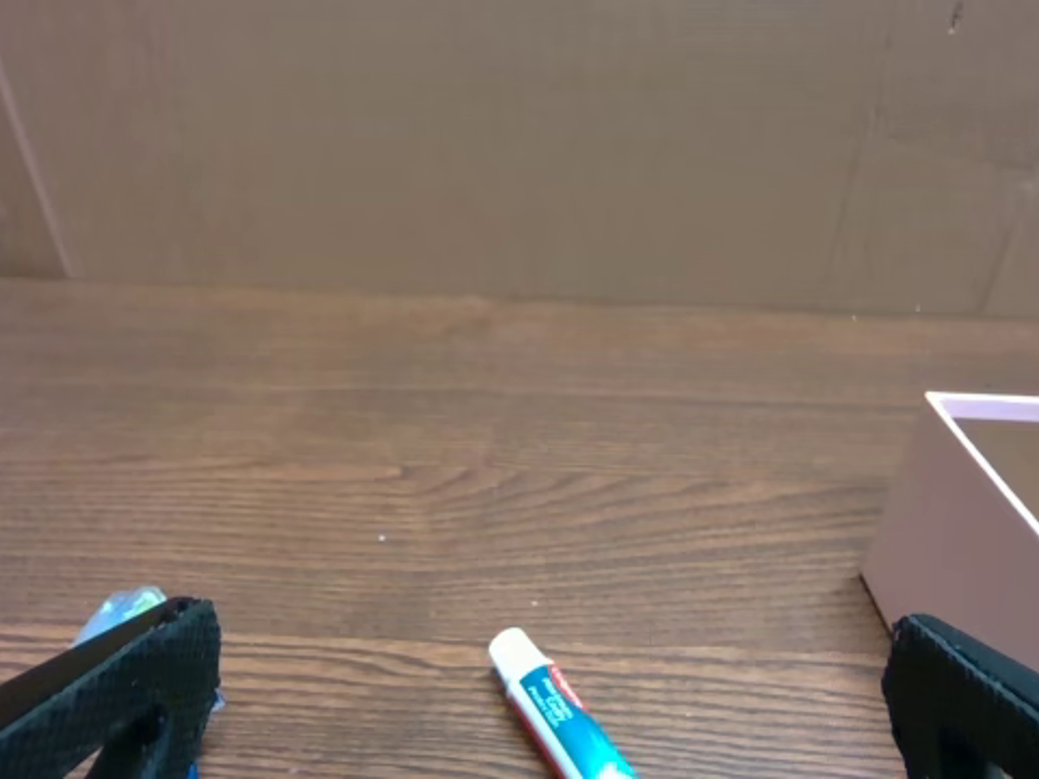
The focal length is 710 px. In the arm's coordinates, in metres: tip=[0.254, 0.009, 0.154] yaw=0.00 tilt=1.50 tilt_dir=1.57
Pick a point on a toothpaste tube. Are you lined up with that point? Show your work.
Toothpaste tube: pixel (555, 717)
Going straight down, the gripper lands: below the picture
Gap right in the picture ≈ 0.009 m
Gap up in the picture ≈ 0.089 m
Picture right, in the arm's axes = (cos(yaw), sin(yaw)) = (cos(0.00), sin(0.00)) = (1.000, 0.000)
Picture up, in the arm's axes = (-sin(yaw), cos(yaw)) = (0.000, 1.000)
Move = gap right · picture right + gap up · picture up = 0.009 · (1.000, 0.000) + 0.089 · (0.000, 1.000) = (0.009, 0.089) m
Goal = tip + move = (0.254, 0.009) + (0.009, 0.089) = (0.263, 0.098) m
Length of the move = √(0.009² + 0.089²) = 0.089 m
Lined up (within 0.02 m)? 0.089 ≥ 0.02, so no
